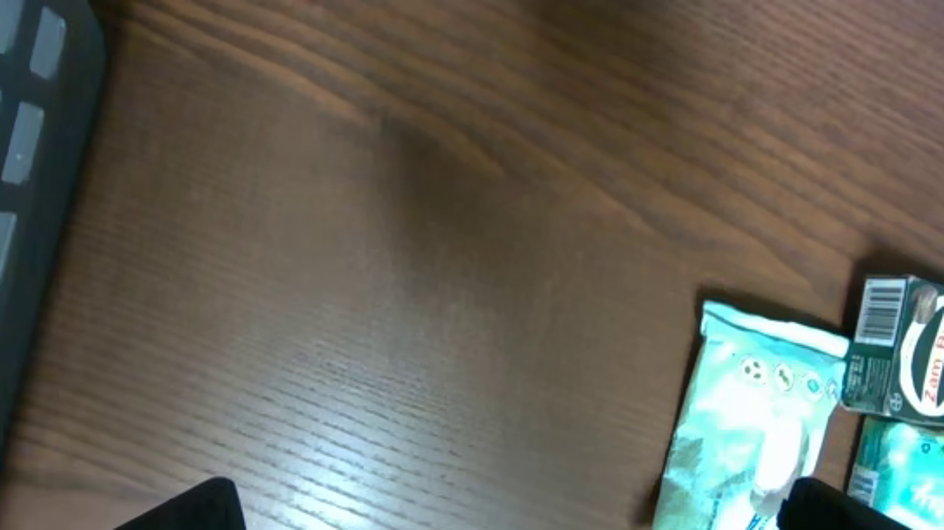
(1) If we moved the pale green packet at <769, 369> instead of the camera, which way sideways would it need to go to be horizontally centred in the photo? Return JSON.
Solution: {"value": "left"}
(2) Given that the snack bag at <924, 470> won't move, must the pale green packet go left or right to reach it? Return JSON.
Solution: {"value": "right"}
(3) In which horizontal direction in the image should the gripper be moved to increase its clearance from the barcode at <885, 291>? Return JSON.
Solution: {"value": "left"}
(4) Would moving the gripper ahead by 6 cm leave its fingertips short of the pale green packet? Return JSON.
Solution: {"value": true}
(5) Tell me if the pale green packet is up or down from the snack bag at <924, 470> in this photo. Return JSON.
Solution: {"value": "up"}
